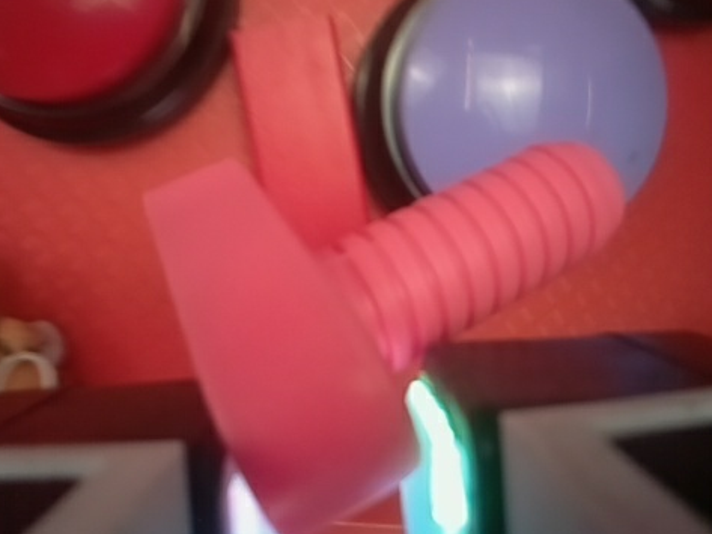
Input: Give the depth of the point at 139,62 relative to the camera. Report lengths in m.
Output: The distance between the lens and the point at 139,62 is 0.121m.
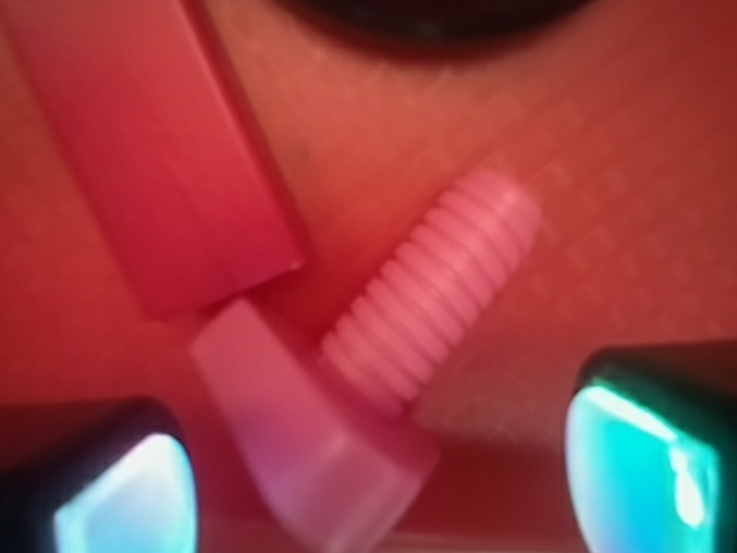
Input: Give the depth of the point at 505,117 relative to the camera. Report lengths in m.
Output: The distance between the lens and the point at 505,117 is 0.099m.
